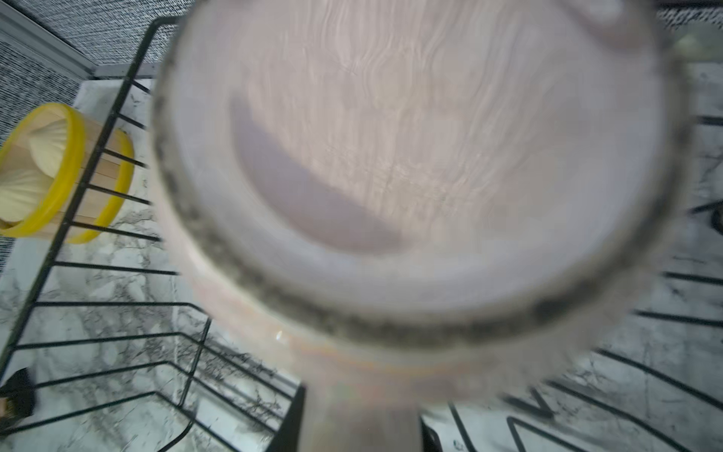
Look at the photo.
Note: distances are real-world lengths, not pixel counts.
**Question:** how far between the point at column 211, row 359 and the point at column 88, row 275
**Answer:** About 23.4 cm, straight-line.

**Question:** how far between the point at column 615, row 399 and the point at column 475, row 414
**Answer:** About 8.2 cm, straight-line.

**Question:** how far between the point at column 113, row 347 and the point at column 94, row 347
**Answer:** About 3.3 cm, straight-line.

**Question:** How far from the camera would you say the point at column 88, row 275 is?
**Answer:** 33.5 cm.

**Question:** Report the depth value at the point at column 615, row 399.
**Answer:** 15.4 cm from the camera.

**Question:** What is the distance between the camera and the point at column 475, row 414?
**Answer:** Estimated at 17.3 cm.

